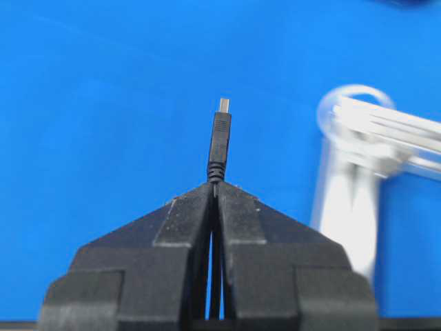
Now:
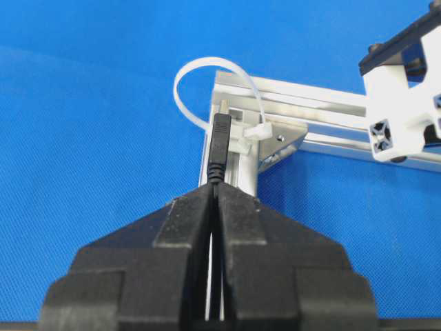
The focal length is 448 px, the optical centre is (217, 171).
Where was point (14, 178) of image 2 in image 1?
[173, 166]
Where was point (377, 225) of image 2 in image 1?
out of view
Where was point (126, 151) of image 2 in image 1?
[261, 155]
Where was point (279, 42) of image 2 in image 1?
[388, 78]
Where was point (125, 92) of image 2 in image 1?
[258, 107]
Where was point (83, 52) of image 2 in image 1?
[224, 70]
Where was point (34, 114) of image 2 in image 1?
[187, 116]
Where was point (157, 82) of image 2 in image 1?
[285, 101]
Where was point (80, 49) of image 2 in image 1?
[221, 67]
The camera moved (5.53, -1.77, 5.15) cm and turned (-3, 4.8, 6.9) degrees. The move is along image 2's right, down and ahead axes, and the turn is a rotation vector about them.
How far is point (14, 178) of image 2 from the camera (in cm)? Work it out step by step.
In image 1: (173, 166)
Lens distortion: small
With the camera's turn undone = (173, 166) rotated by (3, -4.8, -6.9) degrees = (133, 150)
Disparity in x = 133 − 14 = 119 px
Pixels from centre = 133 − 217 = -84 px
Depth = (focal length × move right − pixels from centre × move ahead) ÷ disparity = (448 × 5.53 − (-84) × 5.15) ÷ 119 = (2477.44 − (-432.6)) ÷ 119 = 2910.04 ÷ 119 = 24.5 cm
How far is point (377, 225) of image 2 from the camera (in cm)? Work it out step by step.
In image 1: out of view, so can't triangulate
Depth ≈ 26.1 cm
